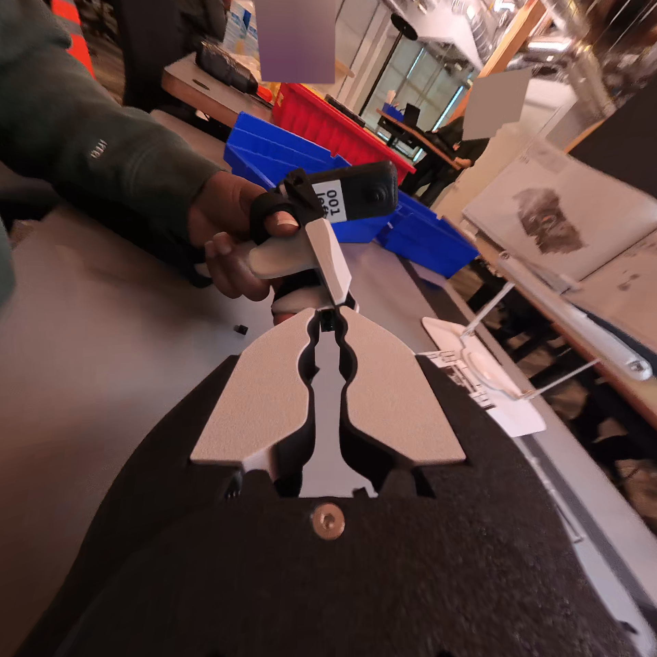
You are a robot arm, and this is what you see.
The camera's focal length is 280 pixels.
more distant: the point at (x=94, y=88) or the point at (x=473, y=20):
The point at (x=473, y=20).
range to the point at (x=564, y=284):
34.3 centimeters.
farthest of the point at (x=432, y=2) and the point at (x=113, y=20):
The point at (x=432, y=2).
more remote of the point at (x=531, y=612) and the point at (x=82, y=330):
The point at (x=82, y=330).
measured distance the point at (x=82, y=330) to the point at (x=564, y=284):
48.9 centimeters.
